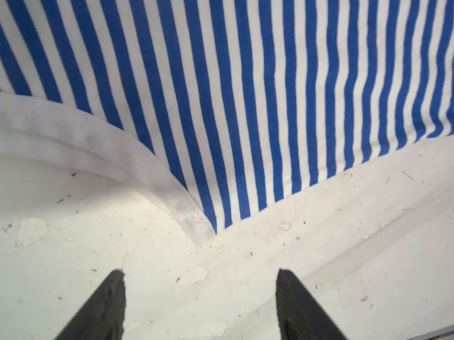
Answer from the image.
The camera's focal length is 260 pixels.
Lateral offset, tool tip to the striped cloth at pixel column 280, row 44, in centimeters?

right by 3.3 centimeters

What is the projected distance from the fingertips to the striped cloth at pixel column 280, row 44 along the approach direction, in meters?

approx. 0.051 meters

